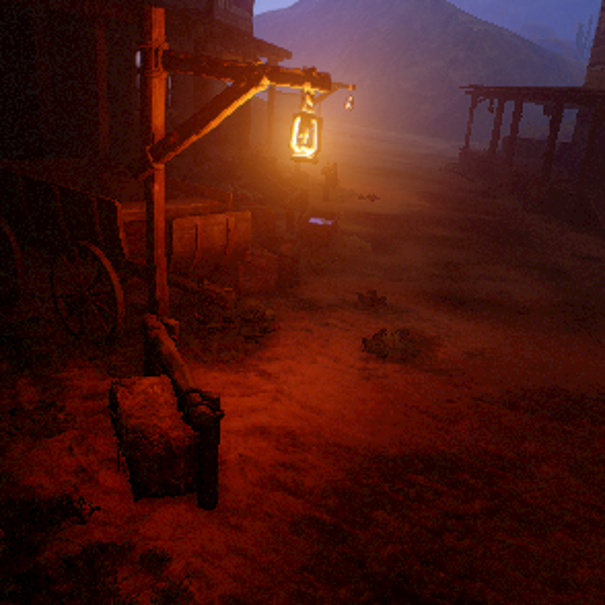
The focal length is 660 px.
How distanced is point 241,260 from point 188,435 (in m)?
3.41

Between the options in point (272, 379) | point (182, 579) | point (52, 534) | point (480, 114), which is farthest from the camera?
point (480, 114)

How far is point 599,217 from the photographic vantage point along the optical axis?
17.8m

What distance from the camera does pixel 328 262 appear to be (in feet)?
37.1

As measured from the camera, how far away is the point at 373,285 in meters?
11.0

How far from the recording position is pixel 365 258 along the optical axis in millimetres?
12742

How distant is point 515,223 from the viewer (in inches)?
729

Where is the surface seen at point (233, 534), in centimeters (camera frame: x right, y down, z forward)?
(-46, 164, 463)

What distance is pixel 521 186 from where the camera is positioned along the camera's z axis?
75.2ft

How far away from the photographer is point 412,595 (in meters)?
4.08

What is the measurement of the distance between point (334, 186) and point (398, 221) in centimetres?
352

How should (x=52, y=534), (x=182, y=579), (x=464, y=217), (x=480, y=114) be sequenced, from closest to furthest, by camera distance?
1. (x=182, y=579)
2. (x=52, y=534)
3. (x=464, y=217)
4. (x=480, y=114)

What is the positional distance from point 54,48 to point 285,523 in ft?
33.9

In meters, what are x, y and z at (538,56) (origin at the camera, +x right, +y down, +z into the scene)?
(23.10, -23.70, 63.33)

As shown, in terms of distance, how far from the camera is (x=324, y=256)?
12.6 metres

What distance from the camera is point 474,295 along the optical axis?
11.0 m

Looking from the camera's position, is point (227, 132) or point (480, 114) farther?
point (480, 114)

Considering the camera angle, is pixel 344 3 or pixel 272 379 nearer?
pixel 272 379

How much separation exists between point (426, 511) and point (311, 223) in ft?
27.9

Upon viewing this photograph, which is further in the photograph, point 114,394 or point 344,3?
point 344,3

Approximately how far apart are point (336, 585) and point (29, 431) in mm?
3060

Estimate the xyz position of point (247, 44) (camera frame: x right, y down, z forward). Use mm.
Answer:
(-1161, -6087, 16616)

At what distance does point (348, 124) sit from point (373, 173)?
3355 cm
